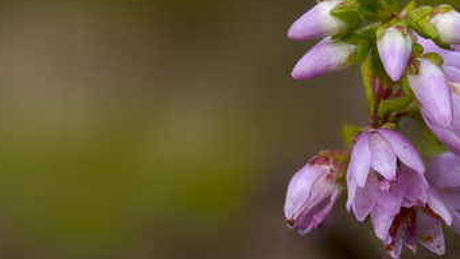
* **point 128,173–the bell-shaped pink flower seen at 457,193 distance:** 1 inch
* **depth of the flower bud seen at 312,193:** 2 inches
* **distance camera to the bell-shaped pink flower seen at 457,193:** 2 inches
* **point 436,96/point 128,173 farther from lens:** Point 128,173
* **point 340,16 compared to point 39,225, nearer:** Point 340,16
* **the flower bud seen at 312,193 to point 39,225 dist:** 1 inch
* **the pink heather flower cluster seen at 409,91 camera distance:** 2 inches
